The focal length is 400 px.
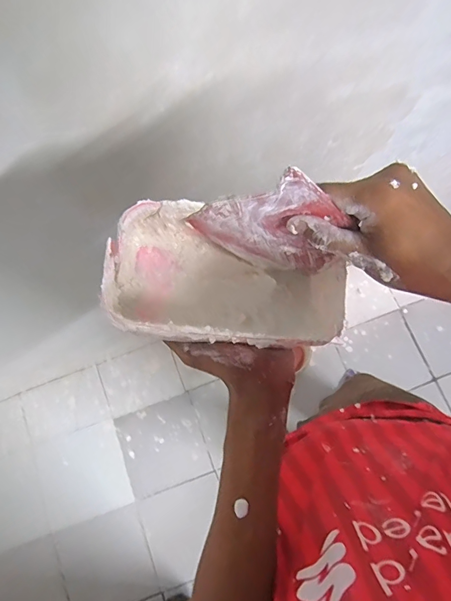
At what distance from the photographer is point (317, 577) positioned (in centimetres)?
27.7

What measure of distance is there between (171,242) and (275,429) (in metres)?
0.191

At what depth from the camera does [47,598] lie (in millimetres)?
1336

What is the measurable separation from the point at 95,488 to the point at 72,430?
0.222m

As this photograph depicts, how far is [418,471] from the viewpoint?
0.368 m

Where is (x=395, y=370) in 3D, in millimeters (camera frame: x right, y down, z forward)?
(657, 271, 1560)

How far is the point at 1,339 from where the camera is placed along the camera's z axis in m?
1.564

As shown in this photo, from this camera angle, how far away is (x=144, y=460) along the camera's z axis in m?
1.454

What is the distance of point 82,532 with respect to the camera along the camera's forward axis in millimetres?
1403

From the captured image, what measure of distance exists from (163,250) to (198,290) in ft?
0.158

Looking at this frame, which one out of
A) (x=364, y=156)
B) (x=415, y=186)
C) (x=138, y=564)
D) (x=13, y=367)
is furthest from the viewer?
(x=13, y=367)

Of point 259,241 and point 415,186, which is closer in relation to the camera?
point 415,186

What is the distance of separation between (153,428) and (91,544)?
1.411 ft

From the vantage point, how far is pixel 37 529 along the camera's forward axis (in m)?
1.405

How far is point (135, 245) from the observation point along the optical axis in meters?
0.355

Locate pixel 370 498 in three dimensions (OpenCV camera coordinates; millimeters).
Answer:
(123, 168, 341)

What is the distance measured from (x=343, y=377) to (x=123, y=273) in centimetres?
132.8

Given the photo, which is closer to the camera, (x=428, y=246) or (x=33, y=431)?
(x=428, y=246)

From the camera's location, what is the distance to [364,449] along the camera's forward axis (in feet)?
1.416

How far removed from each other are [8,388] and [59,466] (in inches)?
14.76

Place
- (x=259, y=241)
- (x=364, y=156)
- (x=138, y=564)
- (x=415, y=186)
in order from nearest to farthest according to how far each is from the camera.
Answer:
(x=415, y=186) → (x=259, y=241) → (x=364, y=156) → (x=138, y=564)

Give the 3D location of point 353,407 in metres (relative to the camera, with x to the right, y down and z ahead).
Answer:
(0.188, 0.157, 0.591)

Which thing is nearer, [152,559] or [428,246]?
[428,246]
